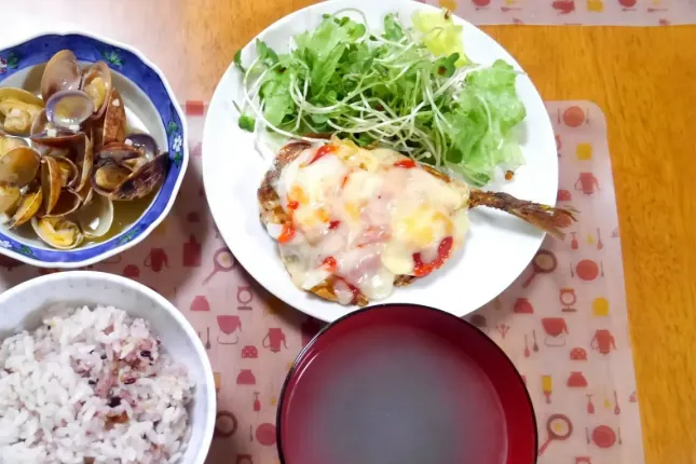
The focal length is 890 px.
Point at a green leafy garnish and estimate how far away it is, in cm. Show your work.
Pixel: (387, 92)
Endpoints: (234, 64), (523, 116)
Size in the image = sqrt((523 - 234)**2 + (116 - 64)**2) = 294 px
Actual size ~ 15.9 cm
Distance from the camera = focal length * actual size / size in the image = 890 * 15.9 / 294 = 48.1 cm
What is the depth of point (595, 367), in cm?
47.5
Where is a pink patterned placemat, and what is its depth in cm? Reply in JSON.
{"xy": [249, 382], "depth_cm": 46.6}
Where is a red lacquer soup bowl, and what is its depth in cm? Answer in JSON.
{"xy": [407, 435], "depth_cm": 38.4}
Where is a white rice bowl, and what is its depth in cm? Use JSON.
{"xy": [42, 454], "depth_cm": 39.3}
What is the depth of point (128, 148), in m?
0.446
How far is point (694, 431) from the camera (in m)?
0.470
